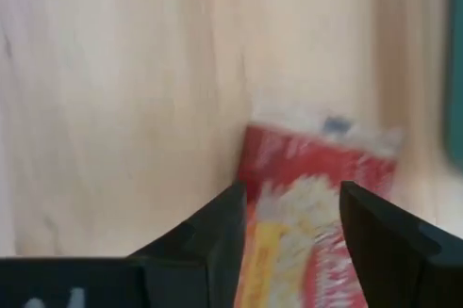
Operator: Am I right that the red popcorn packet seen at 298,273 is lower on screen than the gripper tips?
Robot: yes
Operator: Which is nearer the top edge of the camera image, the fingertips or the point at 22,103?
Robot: the point at 22,103
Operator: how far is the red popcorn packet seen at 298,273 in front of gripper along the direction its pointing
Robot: around 3.9 centimeters
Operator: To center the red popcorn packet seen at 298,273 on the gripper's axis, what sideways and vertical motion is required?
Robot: right: 0.7 centimeters / down: 7.6 centimeters
